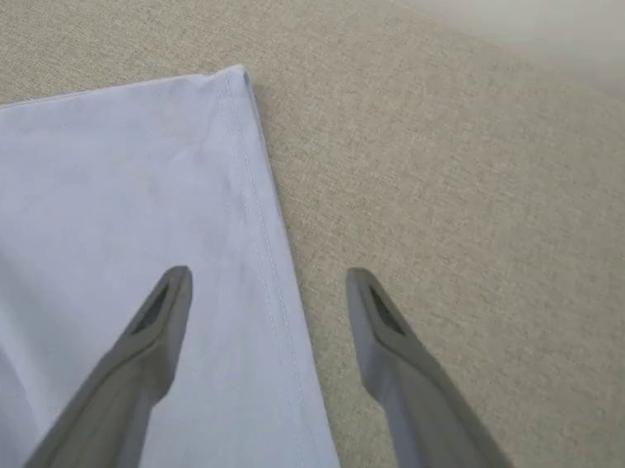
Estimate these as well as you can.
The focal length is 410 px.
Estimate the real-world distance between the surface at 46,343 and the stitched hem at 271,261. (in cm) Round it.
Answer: Roughly 12 centimetres.
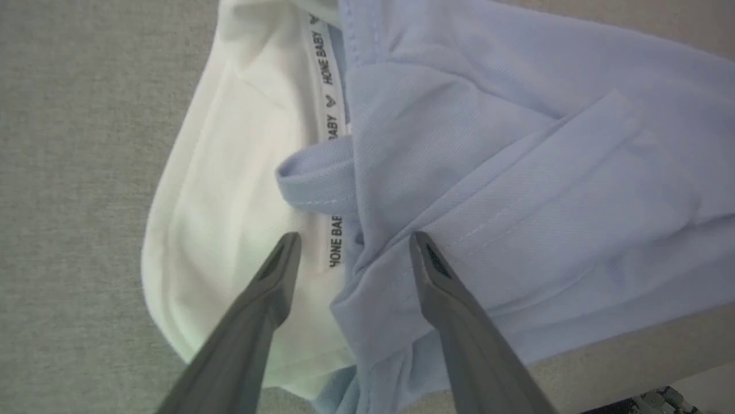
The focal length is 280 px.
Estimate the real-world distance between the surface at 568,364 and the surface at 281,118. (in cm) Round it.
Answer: Roughly 20 centimetres.
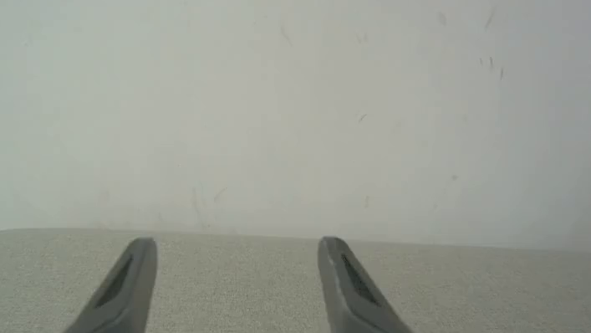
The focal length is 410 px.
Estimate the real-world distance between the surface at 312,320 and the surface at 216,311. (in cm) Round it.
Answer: Roughly 8 centimetres.
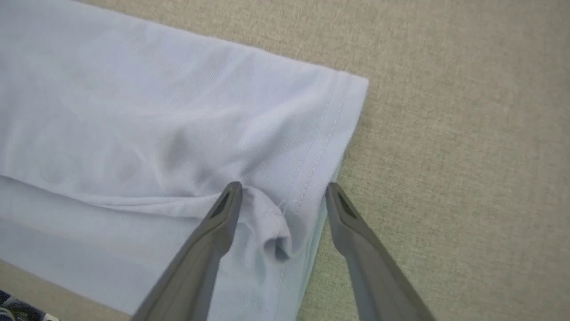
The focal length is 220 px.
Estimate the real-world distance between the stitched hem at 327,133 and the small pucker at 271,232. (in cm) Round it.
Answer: Roughly 6 centimetres.
